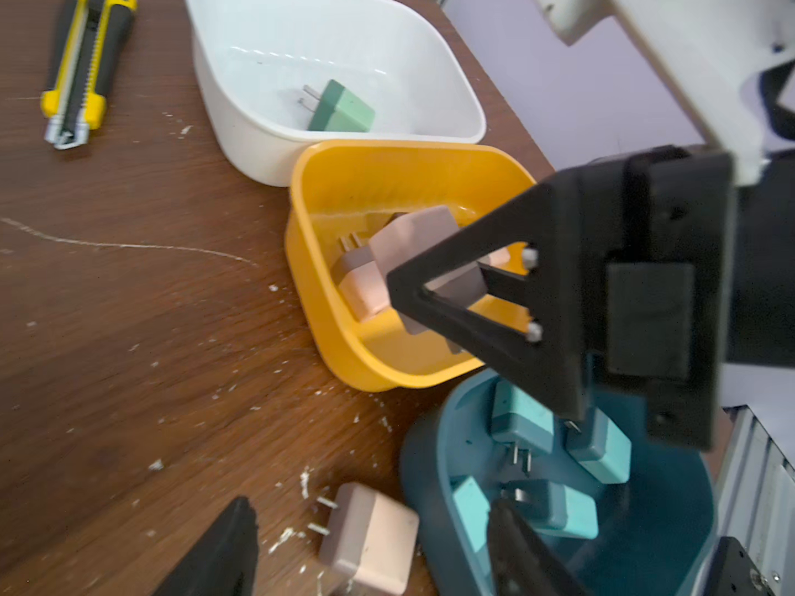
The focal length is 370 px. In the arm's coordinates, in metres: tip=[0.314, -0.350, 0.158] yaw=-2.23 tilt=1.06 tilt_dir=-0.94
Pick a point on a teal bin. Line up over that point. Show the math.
Teal bin: at (654, 542)
Going straight down, the gripper lands at: (252, 515)
Offset right in the image ≈ 0.285 m
Offset up in the image ≈ -0.014 m
Image right, in the arm's axes = (cos(yaw), sin(yaw)) = (cos(-2.23), sin(-2.23)) = (-0.612, -0.790)
Image up, in the arm's axes = (-sin(yaw), cos(yaw)) = (0.790, -0.612)
Move = offset right · image right + offset up · image up = 0.285 · (-0.612, -0.790) + (-0.014) · (0.790, -0.612) = (-0.185, -0.217) m
Goal = tip + move = (0.314, -0.350) + (-0.185, -0.217) = (0.129, -0.567) m
Length of the move = √((-0.185)² + (-0.217)²) = 0.285 m
Already lined up (within 0.02 m)? 0.285 ≥ 0.02, so no
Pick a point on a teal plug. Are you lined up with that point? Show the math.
Teal plug: at (341, 111)
Going straight down, the gripper lands at: (252, 515)
Offset right in the image ≈ 0.020 m
Offset up in the image ≈ 0.271 m
Image right, in the arm's axes = (cos(yaw), sin(yaw)) = (cos(-2.23), sin(-2.23)) = (-0.612, -0.790)
Image up, in the arm's axes = (-sin(yaw), cos(yaw)) = (0.790, -0.612)
Move = offset right · image right + offset up · image up = 0.020 · (-0.612, -0.790) + 0.271 · (0.790, -0.612) = (0.202, -0.182) m
Goal = tip + move = (0.314, -0.350) + (0.202, -0.182) = (0.516, -0.532) m
Length of the move = √(0.202² + (-0.182)²) = 0.272 m
Lined up (within 0.02 m)? 0.272 ≥ 0.02, so no
